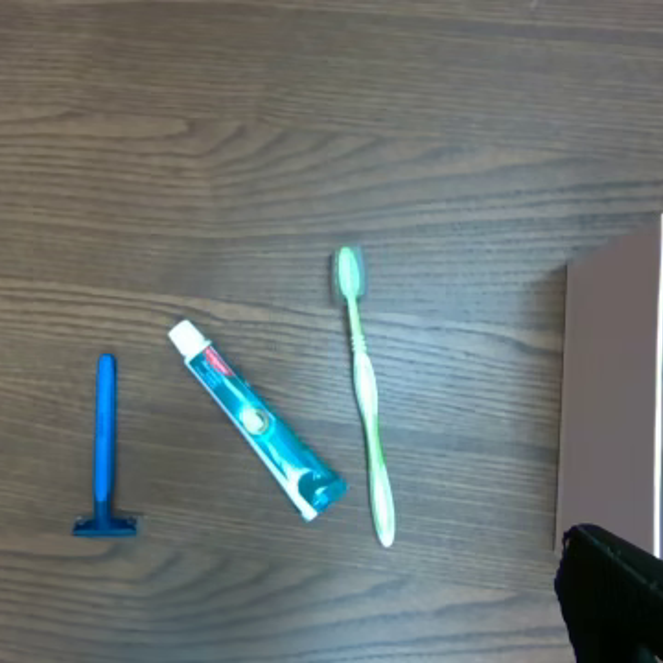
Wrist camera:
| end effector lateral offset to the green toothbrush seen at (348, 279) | Right 49 millimetres. |
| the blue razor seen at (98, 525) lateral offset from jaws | Left 106 millimetres. |
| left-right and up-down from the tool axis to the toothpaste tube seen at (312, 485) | Right 26 millimetres and down 174 millimetres. |
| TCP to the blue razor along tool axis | 207 millimetres. |
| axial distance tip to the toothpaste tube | 219 millimetres. |
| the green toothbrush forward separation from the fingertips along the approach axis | 280 millimetres. |
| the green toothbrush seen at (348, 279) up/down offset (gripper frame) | Down 62 millimetres. |
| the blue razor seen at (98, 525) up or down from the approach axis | Down. |
